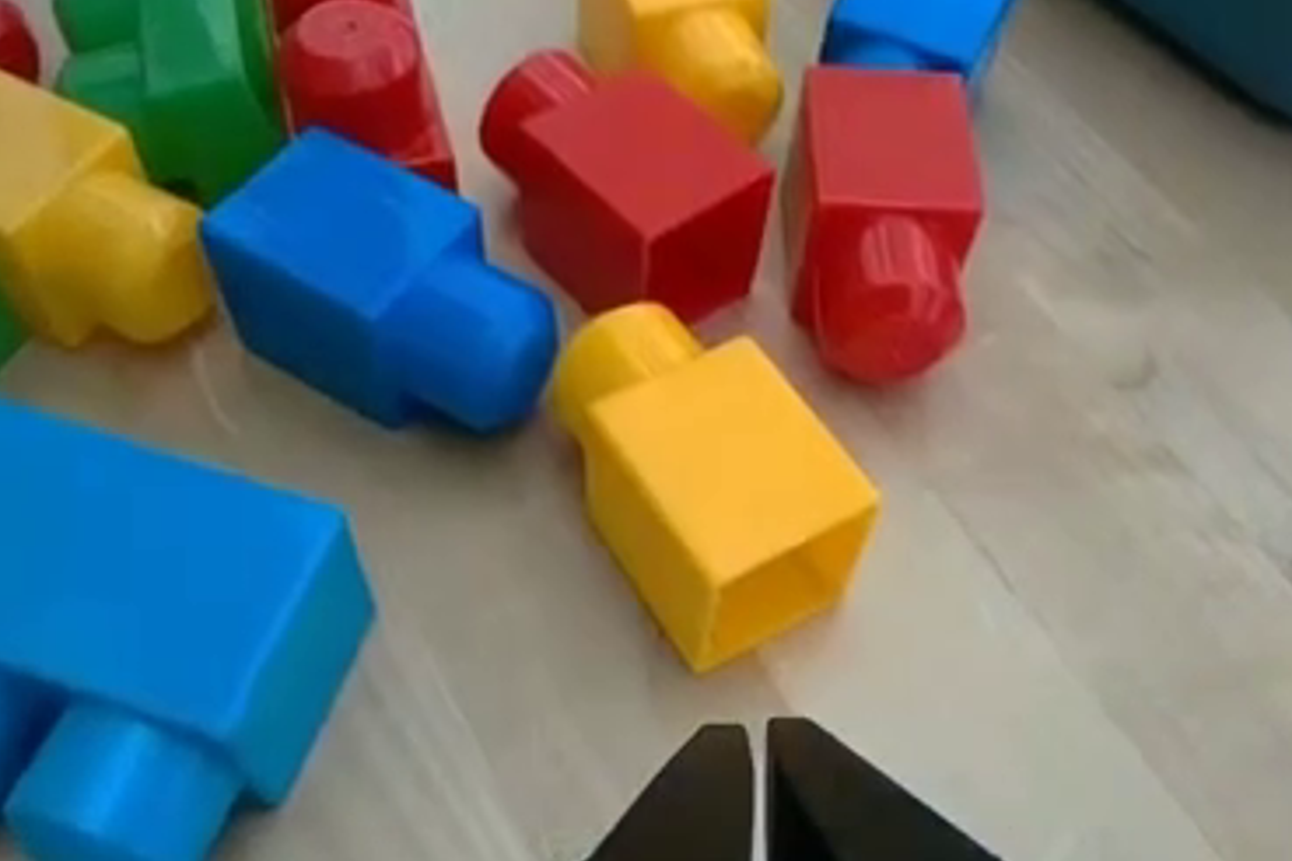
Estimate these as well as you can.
Query: Width across the yellow single-stud brick at pixel (733, 502), please. Measure in cm.
Result: Looks like 3.9 cm.
Query: what is distance of the yellow single-stud brick at pixel (733, 502) to the camera
Measure in cm.
Result: I'd estimate 16.9 cm.
Query: What is the true length of the yellow single-stud brick at pixel (733, 502), not its size in pixels in cm?
Result: It's 6.0 cm long.
Query: Give me the depth of the yellow block at pixel (12, 173). Measure in cm.
Result: About 19.5 cm.
